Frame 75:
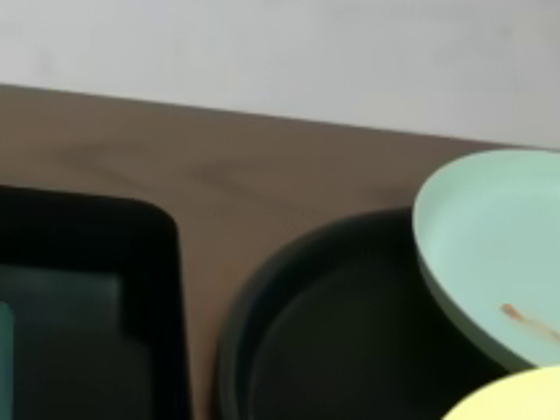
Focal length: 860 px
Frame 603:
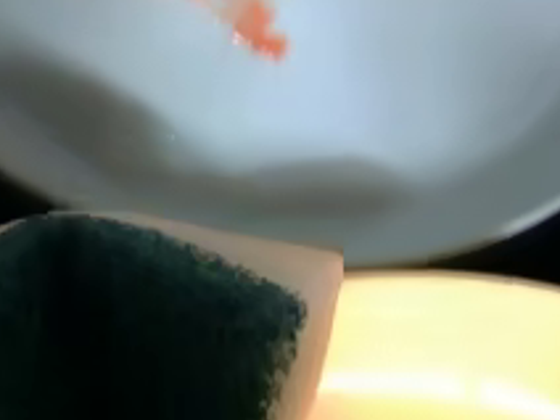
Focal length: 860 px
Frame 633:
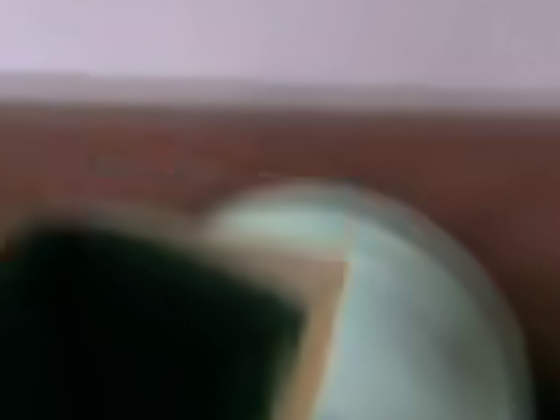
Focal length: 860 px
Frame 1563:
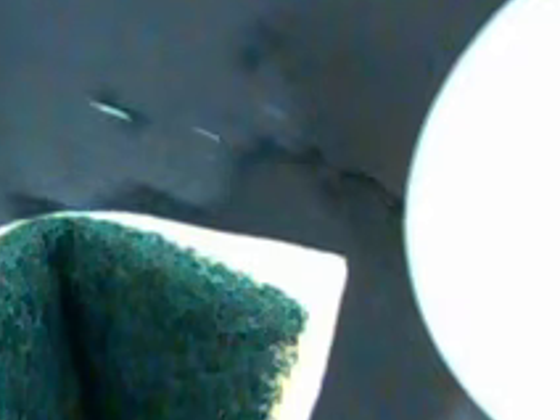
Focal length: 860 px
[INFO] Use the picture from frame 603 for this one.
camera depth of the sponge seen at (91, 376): 8 centimetres.
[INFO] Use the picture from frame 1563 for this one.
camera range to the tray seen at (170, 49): 30 centimetres.
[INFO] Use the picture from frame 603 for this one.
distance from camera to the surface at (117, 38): 13 centimetres.
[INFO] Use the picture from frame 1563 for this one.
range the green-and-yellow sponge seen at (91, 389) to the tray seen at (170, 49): 23 centimetres.
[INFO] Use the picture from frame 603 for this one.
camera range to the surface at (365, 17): 15 centimetres.
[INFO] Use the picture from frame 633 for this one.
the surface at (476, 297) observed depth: 52 centimetres.
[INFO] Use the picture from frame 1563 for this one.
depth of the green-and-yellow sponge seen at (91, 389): 8 centimetres.
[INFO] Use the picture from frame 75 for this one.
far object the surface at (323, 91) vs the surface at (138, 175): The surface at (323, 91).
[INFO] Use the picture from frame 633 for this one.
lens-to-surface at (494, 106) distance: 63 centimetres.
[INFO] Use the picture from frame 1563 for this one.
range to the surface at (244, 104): 32 centimetres.
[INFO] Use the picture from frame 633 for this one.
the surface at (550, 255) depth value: 57 centimetres.
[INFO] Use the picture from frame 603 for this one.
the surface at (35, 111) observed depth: 12 centimetres.
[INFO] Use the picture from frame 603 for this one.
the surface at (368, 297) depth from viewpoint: 11 centimetres.
